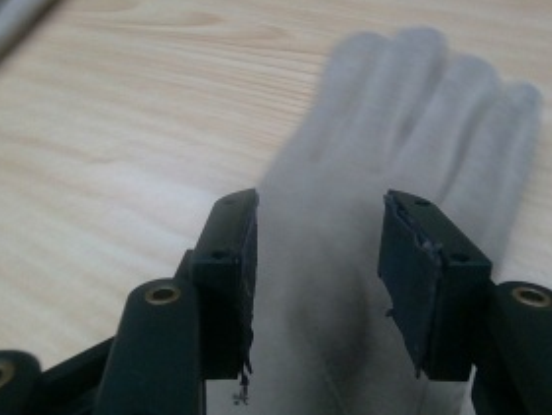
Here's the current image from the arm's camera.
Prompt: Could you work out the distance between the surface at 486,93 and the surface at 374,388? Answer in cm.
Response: 12.7 cm

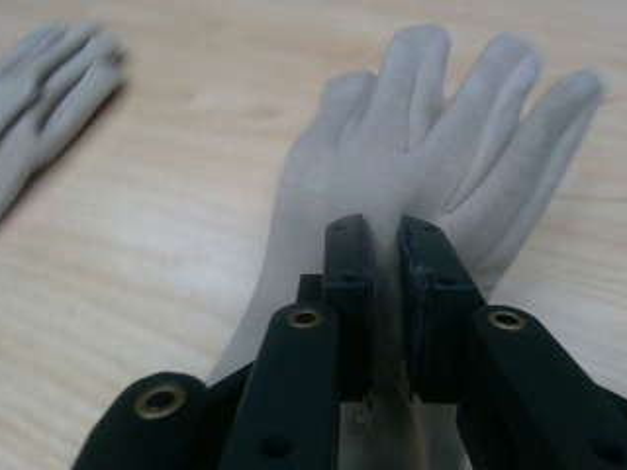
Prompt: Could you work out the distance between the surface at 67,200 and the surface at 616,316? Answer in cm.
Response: 23.2 cm

